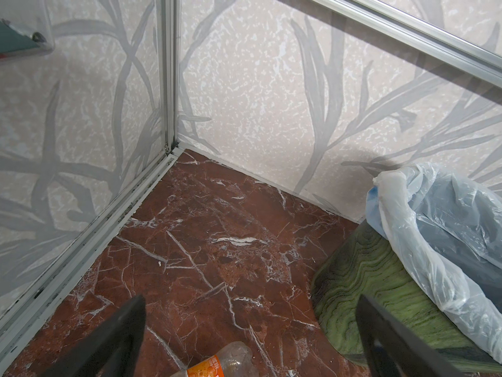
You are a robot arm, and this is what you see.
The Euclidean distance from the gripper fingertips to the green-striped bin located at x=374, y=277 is 25.0 centimetres.
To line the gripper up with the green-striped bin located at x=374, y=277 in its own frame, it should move 16.4 centimetres to the right and 13.3 centimetres down.
